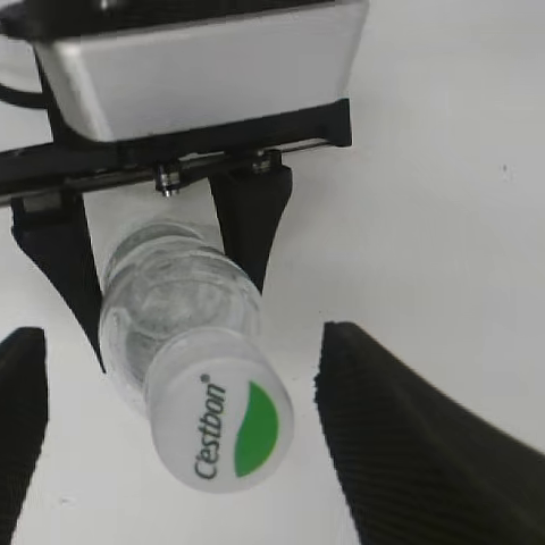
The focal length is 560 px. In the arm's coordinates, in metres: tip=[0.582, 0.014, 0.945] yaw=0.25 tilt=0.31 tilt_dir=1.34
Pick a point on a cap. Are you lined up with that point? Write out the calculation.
Cap: at (226, 424)
Where the gripper would land: (186, 368)
Offset right in the picture ≈ 0.008 m
Offset up in the picture ≈ -0.012 m
Picture right, in the arm's axes = (cos(yaw), sin(yaw)) = (cos(0.25), sin(0.25)) = (0.969, 0.247)
Picture up, in the arm's axes = (-sin(yaw), cos(yaw)) = (-0.247, 0.969)
Move = offset right * picture right + offset up * picture up = 0.008 * (0.969, 0.247) + (-0.012) * (-0.247, 0.969) = (0.011, -0.010) m
Goal = tip + move = (0.582, 0.014) + (0.011, -0.010) = (0.593, 0.004) m
Distance to move = sqrt(0.011^2 + (-0.010)^2) = 0.015 m
Lined up (within 0.02 m)? 0.015 < 0.02, so yes
